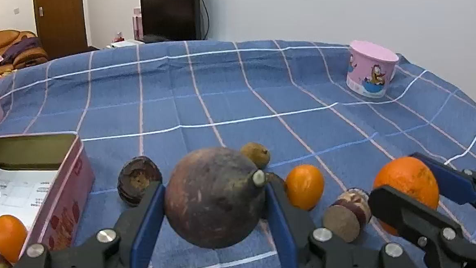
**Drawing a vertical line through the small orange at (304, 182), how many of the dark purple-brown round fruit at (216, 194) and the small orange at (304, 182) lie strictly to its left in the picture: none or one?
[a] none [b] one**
b

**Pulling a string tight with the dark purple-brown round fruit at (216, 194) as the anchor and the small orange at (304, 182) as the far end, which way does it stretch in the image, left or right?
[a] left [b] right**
b

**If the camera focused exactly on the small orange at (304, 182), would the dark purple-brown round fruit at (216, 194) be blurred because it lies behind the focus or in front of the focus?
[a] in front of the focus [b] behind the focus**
a

